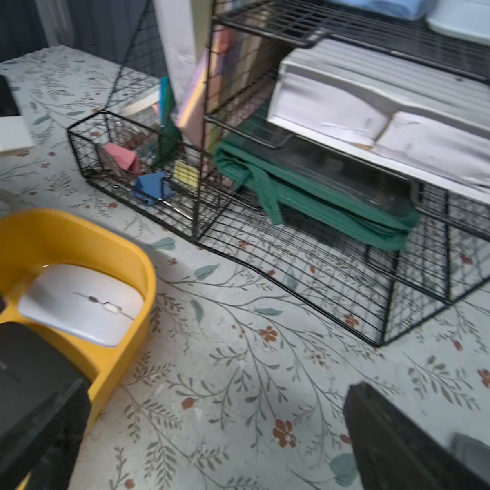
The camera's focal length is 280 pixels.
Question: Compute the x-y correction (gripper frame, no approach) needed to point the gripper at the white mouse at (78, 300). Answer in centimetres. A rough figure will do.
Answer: Shift 12 centimetres left and 6 centimetres down.

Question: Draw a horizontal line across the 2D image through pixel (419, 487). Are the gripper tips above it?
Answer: Yes.

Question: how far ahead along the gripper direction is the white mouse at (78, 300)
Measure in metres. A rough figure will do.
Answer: Approximately 0.13 metres.

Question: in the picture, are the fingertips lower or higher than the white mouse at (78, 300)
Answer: In the picture, the fingertips appear lower than the white mouse at (78, 300).

